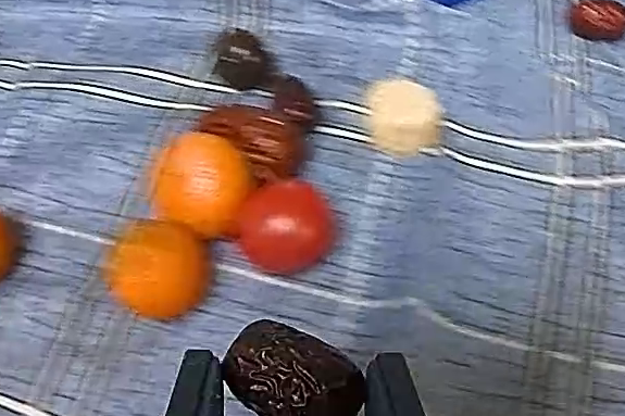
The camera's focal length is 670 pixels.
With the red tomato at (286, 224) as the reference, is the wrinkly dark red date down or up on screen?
Down
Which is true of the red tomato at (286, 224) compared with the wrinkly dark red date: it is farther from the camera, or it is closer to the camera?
Farther
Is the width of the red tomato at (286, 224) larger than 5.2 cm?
No
